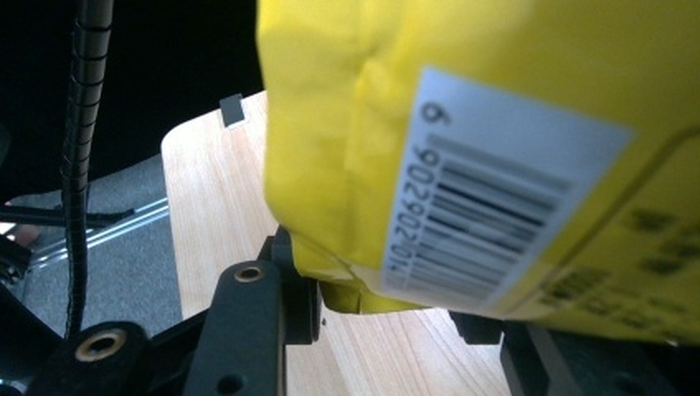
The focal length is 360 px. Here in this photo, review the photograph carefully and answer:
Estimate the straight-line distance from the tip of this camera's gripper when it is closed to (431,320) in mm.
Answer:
115

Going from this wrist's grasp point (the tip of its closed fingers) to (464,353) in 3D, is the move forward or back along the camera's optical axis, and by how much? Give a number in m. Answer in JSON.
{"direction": "forward", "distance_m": 0.075}

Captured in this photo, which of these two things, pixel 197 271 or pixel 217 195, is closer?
pixel 197 271

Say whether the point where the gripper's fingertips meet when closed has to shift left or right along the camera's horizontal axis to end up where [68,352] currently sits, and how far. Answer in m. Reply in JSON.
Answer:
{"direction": "left", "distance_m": 0.053}

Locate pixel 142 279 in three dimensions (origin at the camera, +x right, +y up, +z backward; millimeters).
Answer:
(-607, -242, -1049)

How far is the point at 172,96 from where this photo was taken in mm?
1041

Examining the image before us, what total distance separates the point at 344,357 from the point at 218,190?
17.1 cm

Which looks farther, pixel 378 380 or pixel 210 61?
pixel 210 61

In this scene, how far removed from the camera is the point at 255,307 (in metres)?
0.066

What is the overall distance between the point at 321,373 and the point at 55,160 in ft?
4.240

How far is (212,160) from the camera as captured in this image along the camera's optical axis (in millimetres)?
319

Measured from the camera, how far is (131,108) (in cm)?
104.7

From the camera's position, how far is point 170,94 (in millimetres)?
1035

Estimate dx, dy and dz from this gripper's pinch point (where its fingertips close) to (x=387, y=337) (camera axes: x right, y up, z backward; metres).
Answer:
(0.012, -0.071, -0.087)

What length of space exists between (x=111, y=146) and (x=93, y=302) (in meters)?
0.478

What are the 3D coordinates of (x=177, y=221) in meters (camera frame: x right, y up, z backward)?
(-0.135, -0.019, -0.282)

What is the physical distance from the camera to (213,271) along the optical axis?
24.7 centimetres

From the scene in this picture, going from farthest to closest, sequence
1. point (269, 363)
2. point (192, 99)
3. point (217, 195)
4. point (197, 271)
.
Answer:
point (192, 99) → point (217, 195) → point (197, 271) → point (269, 363)

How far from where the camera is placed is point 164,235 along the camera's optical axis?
1.136m

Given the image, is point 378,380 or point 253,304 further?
point 378,380

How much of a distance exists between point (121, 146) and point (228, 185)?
1.058 meters

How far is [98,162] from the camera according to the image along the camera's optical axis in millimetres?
1158

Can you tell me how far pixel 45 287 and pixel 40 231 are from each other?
0.237 metres

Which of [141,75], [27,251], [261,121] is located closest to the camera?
[261,121]

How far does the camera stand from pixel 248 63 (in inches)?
39.67

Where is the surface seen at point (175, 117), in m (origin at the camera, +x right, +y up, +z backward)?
(-0.531, 0.244, -1.096)

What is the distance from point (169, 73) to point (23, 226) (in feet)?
2.460
